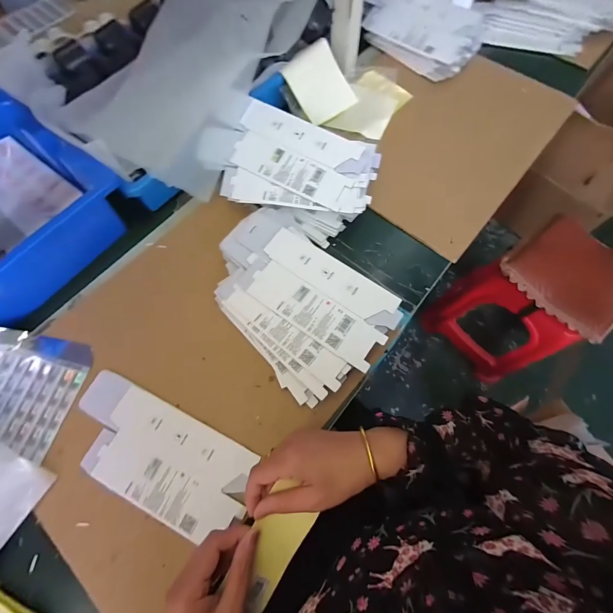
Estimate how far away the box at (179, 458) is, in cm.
39.9
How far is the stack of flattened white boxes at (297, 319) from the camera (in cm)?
45.2
